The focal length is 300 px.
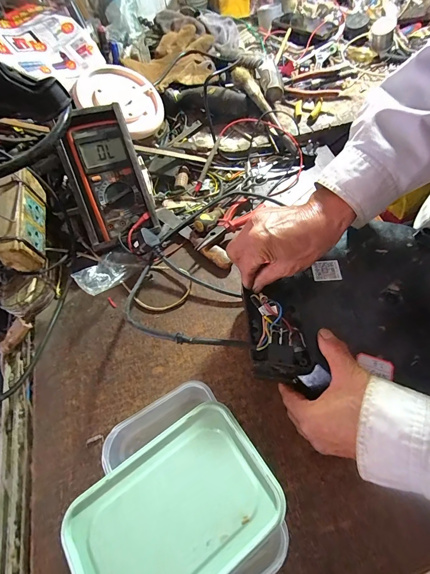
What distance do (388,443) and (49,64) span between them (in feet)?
2.381

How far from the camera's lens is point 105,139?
1.458ft

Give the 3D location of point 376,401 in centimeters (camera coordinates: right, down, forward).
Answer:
(14.3, 9.9, 25.7)

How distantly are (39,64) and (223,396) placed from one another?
61.9cm

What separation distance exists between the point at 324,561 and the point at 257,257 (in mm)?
309

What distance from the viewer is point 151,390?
393 millimetres

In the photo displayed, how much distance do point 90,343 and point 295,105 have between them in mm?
630

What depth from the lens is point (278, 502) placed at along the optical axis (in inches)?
10.92

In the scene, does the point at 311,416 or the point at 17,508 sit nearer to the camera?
the point at 311,416

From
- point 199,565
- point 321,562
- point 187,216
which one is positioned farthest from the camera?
point 187,216

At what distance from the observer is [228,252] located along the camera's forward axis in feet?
1.150

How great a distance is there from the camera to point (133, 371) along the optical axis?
40.3 centimetres

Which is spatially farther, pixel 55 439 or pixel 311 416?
pixel 55 439

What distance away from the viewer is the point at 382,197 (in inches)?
11.33

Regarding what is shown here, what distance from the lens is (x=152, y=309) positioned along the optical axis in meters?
0.444

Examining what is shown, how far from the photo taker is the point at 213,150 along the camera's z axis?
1.777 ft

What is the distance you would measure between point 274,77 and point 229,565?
73.2 cm

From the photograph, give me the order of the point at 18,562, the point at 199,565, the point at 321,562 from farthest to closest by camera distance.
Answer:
1. the point at 18,562
2. the point at 321,562
3. the point at 199,565

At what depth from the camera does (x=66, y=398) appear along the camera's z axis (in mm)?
393

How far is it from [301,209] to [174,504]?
313 millimetres

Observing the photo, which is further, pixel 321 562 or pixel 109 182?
pixel 109 182

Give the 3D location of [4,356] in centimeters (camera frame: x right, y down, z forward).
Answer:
(-28.8, 9.3, 43.4)

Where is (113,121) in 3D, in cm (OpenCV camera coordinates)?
(-14.9, -24.9, 44.3)
